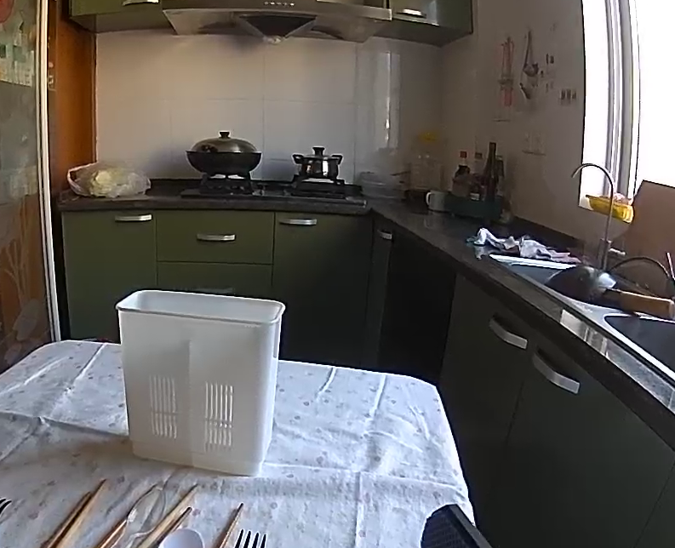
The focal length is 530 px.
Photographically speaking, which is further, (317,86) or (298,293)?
(317,86)

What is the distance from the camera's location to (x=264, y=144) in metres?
2.519

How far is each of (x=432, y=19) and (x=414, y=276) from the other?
1.283 metres

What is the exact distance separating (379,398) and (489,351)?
1.600 feet

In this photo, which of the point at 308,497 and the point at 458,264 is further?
the point at 458,264

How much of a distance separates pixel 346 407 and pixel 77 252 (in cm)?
171.8

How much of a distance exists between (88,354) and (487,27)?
217.1 cm

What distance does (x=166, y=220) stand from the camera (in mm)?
1989

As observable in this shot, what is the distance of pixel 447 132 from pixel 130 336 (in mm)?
2401

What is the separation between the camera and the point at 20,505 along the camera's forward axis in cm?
36.3

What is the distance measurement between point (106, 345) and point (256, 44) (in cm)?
208.4

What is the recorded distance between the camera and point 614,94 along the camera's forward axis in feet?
5.038

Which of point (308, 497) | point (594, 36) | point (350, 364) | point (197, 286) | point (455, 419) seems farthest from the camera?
point (350, 364)

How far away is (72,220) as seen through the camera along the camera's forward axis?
1912 millimetres

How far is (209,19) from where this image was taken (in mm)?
2098

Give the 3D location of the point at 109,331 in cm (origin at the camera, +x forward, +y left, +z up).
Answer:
(206.6, 96.1, -23.0)

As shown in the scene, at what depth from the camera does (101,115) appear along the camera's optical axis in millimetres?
2341

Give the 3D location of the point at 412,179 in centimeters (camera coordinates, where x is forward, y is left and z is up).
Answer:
(261.7, -38.9, 47.6)

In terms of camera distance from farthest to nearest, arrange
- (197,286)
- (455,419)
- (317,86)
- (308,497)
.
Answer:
(317,86) → (197,286) → (455,419) → (308,497)

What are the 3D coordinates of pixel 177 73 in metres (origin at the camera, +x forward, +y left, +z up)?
(2.368, 0.718, 1.008)

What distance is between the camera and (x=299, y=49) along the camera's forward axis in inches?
96.13

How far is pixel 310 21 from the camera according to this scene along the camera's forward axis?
213.8 cm

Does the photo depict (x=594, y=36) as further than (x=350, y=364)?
No
